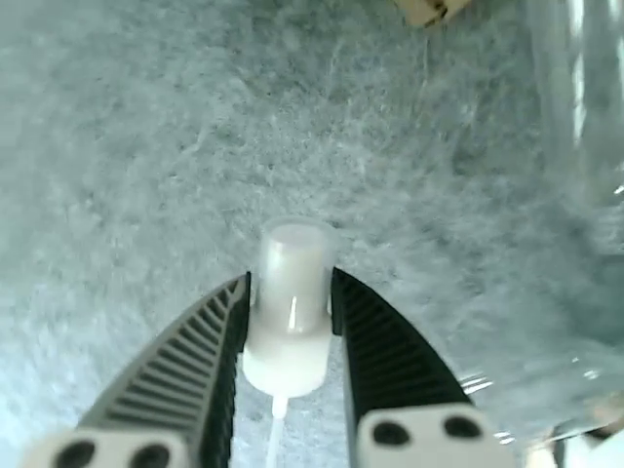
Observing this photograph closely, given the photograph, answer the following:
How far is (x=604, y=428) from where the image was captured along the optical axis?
0.786 feet

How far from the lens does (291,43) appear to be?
0.204 metres

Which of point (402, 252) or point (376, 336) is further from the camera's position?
point (402, 252)

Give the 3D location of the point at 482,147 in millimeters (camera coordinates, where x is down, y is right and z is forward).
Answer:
(-41, 79, 205)

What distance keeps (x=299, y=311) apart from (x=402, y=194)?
114mm

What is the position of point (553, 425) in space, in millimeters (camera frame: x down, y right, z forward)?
(105, 134, 244)

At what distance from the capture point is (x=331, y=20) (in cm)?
19.9

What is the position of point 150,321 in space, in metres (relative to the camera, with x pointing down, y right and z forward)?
(0.051, -0.097, 0.266)

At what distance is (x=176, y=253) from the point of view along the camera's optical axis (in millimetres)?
249

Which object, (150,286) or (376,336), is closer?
(376,336)

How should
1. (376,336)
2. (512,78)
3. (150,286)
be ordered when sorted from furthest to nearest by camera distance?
(150,286), (512,78), (376,336)

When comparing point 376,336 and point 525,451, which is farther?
point 525,451

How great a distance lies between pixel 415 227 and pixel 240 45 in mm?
122

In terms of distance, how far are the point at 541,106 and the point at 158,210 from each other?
0.197 metres

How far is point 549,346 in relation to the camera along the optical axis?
0.757 feet

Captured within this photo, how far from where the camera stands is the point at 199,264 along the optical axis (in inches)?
9.78

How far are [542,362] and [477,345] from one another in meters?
0.035

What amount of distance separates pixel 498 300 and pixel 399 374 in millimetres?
157

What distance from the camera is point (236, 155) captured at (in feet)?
0.739

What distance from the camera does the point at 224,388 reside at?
94 millimetres

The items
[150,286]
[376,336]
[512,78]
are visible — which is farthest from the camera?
[150,286]

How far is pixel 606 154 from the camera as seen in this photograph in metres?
0.199

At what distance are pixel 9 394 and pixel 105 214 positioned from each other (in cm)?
16.5
